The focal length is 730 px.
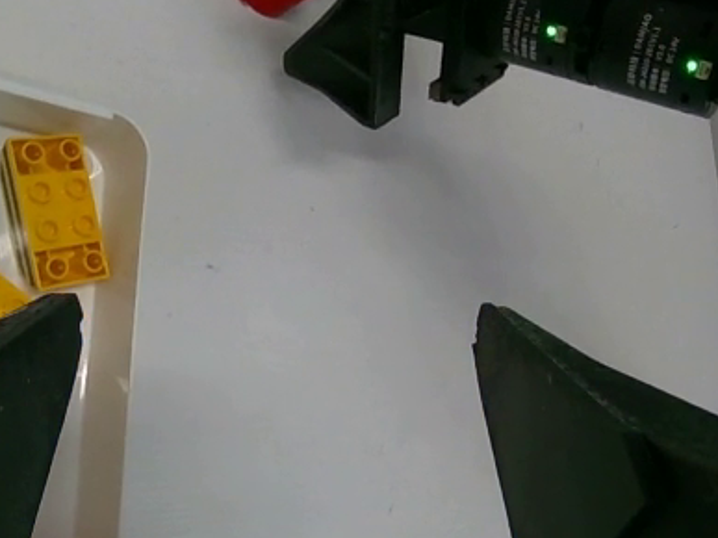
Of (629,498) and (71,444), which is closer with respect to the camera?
(629,498)

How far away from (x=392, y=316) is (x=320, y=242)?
6.9 centimetres

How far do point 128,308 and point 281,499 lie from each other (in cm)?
14.3

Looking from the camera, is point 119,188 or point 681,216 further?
point 681,216

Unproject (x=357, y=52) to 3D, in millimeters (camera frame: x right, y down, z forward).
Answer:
(-1, -104, 347)

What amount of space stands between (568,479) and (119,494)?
0.221 metres

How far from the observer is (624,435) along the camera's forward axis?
0.273ft

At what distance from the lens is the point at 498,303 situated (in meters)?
0.527

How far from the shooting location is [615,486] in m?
0.085

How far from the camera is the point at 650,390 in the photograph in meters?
0.100

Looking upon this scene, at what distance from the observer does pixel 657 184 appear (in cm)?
73.8

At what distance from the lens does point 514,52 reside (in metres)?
0.326

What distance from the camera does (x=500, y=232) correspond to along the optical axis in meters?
0.542

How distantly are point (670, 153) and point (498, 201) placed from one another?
325 mm

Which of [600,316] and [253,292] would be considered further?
[600,316]

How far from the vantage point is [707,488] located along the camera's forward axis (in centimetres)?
6.6

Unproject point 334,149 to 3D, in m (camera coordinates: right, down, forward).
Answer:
(-0.015, -0.072, 0.437)
